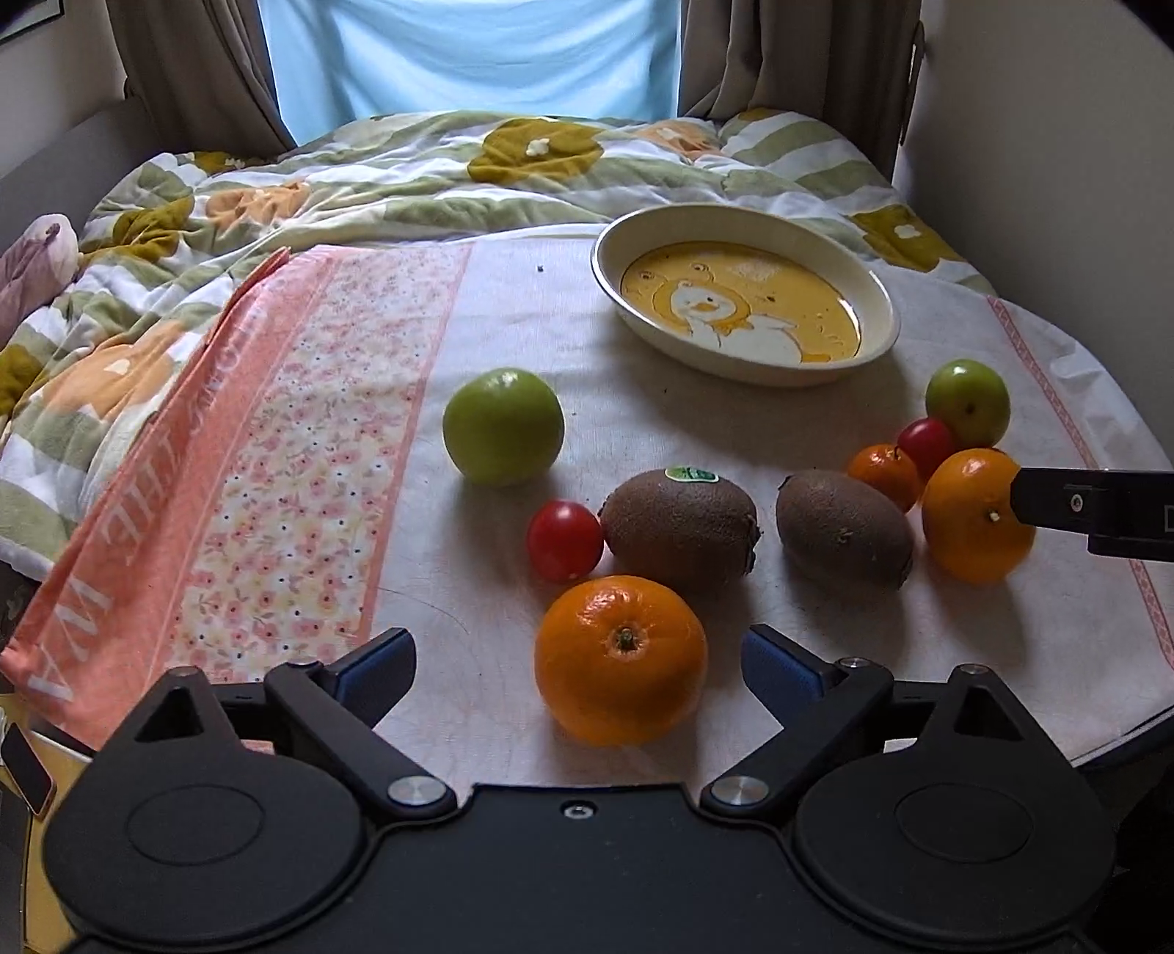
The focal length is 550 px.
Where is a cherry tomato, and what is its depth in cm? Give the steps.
Pixel: (563, 540)
Edge pixels: (525, 542), (604, 542)
Size in pixels = 604 - 525 = 79 px
Physical size: about 3.0 cm
Distance = focal length * physical size / size in pixels = 550 * 3.0 / 79 = 20.9 cm
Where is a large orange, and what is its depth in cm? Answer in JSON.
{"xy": [621, 657], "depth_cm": 16.0}
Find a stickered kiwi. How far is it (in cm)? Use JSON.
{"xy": [679, 529], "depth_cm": 19.7}
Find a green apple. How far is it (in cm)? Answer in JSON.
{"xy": [503, 426], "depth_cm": 22.2}
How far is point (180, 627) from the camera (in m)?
0.207
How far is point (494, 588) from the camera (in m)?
0.223
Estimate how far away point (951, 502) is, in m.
0.201
